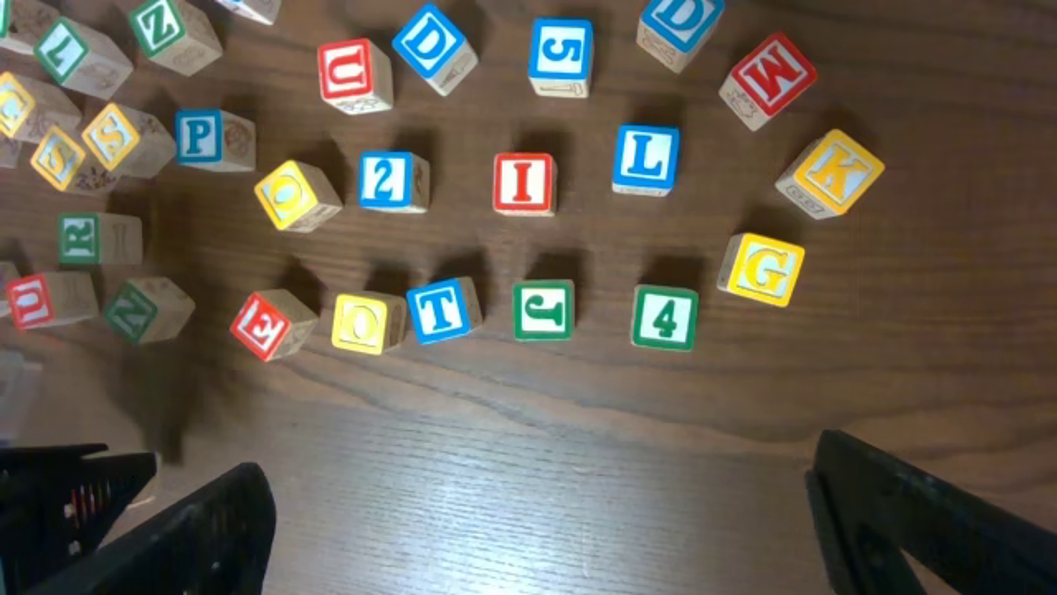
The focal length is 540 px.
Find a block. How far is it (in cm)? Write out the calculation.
Pixel: (834, 171)
Edges: (803, 152), (856, 199)
Size in pixels = √((856 - 803)² + (199 - 152)²) = 71 px
Actual size ≈ 3.3 cm
Depth = focal length × actual size / size in pixels = 540 × 3.3 / 71 = 25.1 cm
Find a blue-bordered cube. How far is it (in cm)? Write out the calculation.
Pixel: (564, 35)
Edges: (530, 55), (592, 60)
Size in pixels = √((592 - 530)² + (60 - 55)²) = 62 px
Actual size ≈ 3.2 cm
Depth = focal length × actual size / size in pixels = 540 × 3.2 / 62 = 27.9 cm
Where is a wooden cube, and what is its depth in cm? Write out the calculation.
Pixel: (273, 324)
Edges: (251, 351), (295, 297)
Size in pixels = √((295 - 251)² + (351 - 297)²) = 70 px
Actual size ≈ 3.9 cm
Depth = focal length × actual size / size in pixels = 540 × 3.9 / 70 = 30.1 cm
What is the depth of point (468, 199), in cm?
31.2
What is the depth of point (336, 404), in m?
0.333
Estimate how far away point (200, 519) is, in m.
0.076
